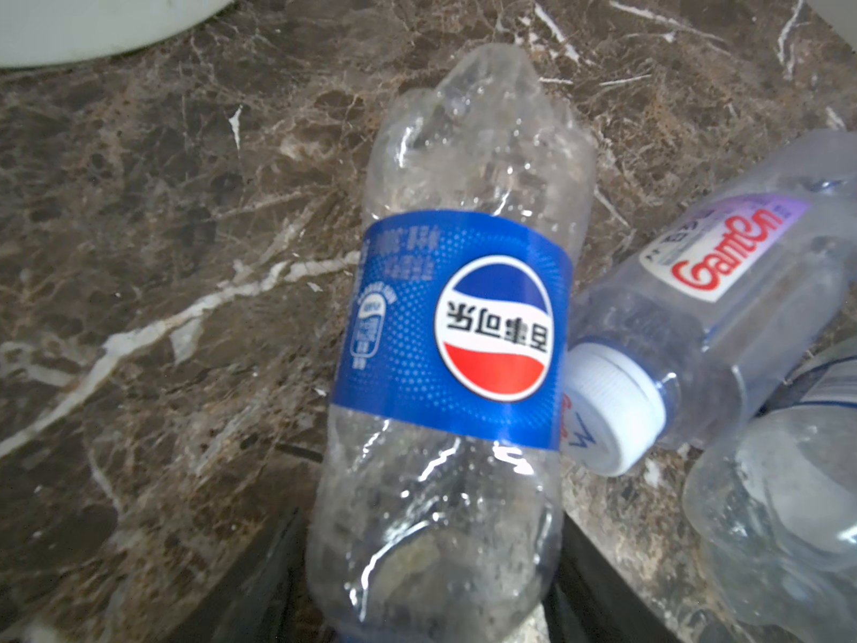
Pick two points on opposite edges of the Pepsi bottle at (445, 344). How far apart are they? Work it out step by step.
Actual size ≈ 4.7 cm
Opposite edges: (346, 335), (562, 355)
Apparent size = sqrt((562 - 346)^2 + (355 - 335)^2) = 217 px
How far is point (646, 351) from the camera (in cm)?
9.4
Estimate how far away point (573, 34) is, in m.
0.197
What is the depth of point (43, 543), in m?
0.090
